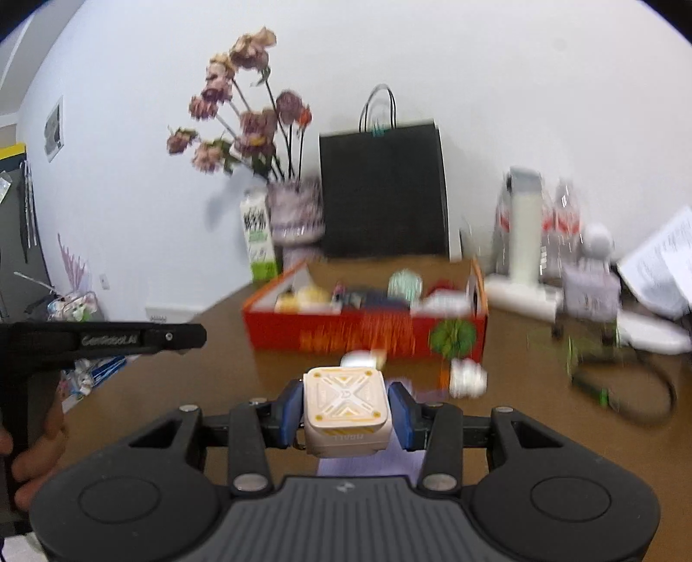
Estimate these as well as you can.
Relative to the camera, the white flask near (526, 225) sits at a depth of 19.3 in.
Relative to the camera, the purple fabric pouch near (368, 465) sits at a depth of 9.9 in.
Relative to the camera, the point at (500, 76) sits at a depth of 19.3 in.
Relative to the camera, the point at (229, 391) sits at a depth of 14.9 in.
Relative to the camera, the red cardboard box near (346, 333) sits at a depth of 15.9 in.
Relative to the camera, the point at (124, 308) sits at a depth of 52.5 in.
